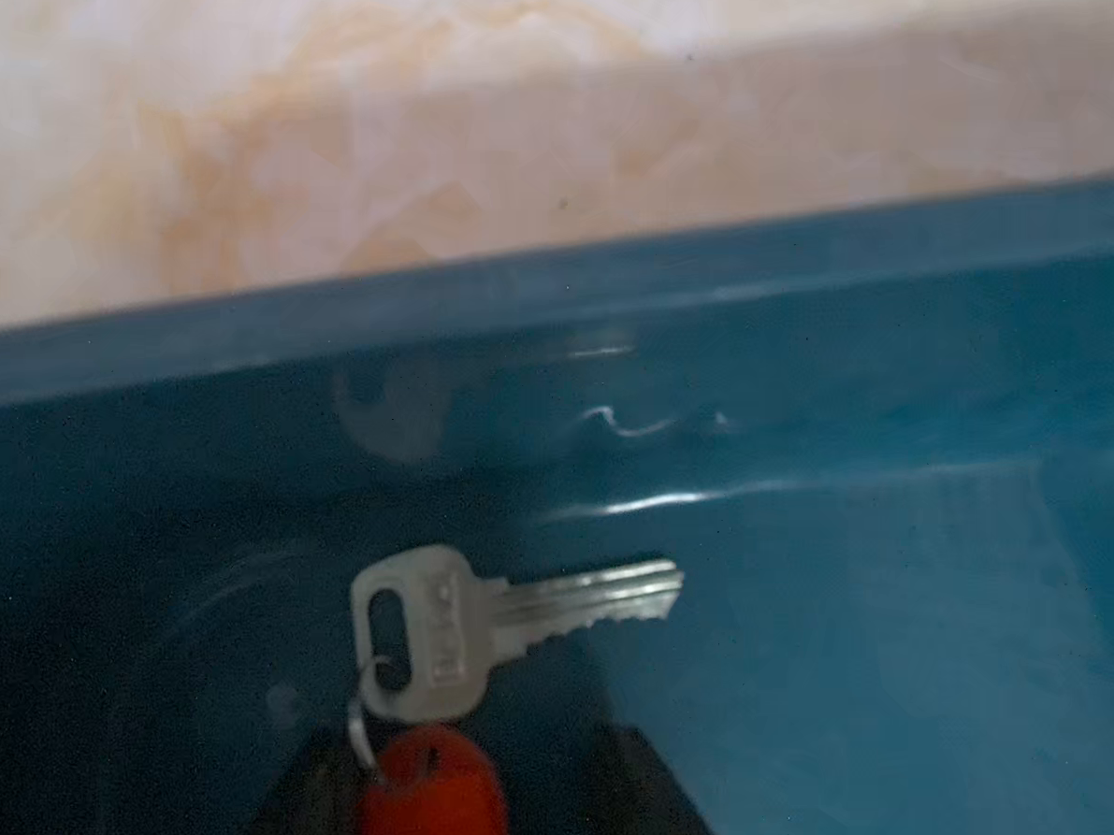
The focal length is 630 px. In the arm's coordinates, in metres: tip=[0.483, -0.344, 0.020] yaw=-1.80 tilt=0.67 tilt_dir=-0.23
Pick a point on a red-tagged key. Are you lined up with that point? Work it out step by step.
Red-tagged key: at (431, 806)
Spot straight below the gripper: (470, 761)
Offset right in the picture ≈ -0.005 m
Offset up in the picture ≈ -0.003 m
Picture right, in the arm's axes = (cos(yaw), sin(yaw)) = (cos(-1.80), sin(-1.80)) = (-0.227, -0.974)
Picture up, in the arm's axes = (-sin(yaw), cos(yaw)) = (0.974, -0.227)
Move = offset right × picture right + offset up × picture up = -0.005 × (-0.227, -0.974) + (-0.003) × (0.974, -0.227) = (-0.002, 0.006) m
Goal = tip + move = (0.483, -0.344) + (-0.002, 0.006) = (0.481, -0.338) m
Distance to move = √((-0.002)² + 0.006²) = 0.006 m
Lined up (within 0.02 m)? 0.006 < 0.02, so yes
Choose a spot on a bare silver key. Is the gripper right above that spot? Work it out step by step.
Bare silver key: at (474, 624)
Spot straight below the gripper: (470, 761)
Offset right in the picture ≈ 0.001 m
Offset up in the picture ≈ 0.019 m
Picture right, in the arm's axes = (cos(yaw), sin(yaw)) = (cos(-1.80), sin(-1.80)) = (-0.227, -0.974)
Picture up, in the arm's axes = (-sin(yaw), cos(yaw)) = (0.974, -0.227)
Move = offset right × picture right + offset up × picture up = 0.001 × (-0.227, -0.974) + 0.019 × (0.974, -0.227) = (0.018, -0.005) m
Goal = tip + move = (0.483, -0.344) + (0.018, -0.005) = (0.501, -0.349) m
Distance to move = √(0.018² + (-0.005)²) = 0.019 m
Lined up (within 0.02 m)? 0.019 < 0.02, so yes
